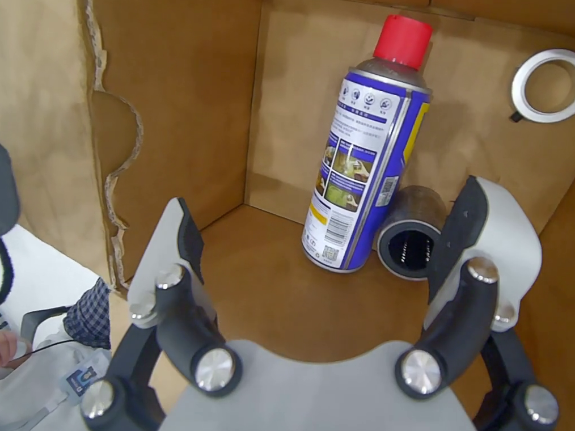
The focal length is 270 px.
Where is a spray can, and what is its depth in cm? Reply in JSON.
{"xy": [383, 101], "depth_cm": 16.9}
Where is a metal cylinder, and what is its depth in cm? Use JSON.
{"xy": [408, 235], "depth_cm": 20.7}
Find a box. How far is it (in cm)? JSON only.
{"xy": [164, 47], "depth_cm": 16.1}
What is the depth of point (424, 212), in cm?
19.5
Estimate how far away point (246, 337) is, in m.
0.172
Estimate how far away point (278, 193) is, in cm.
29.5
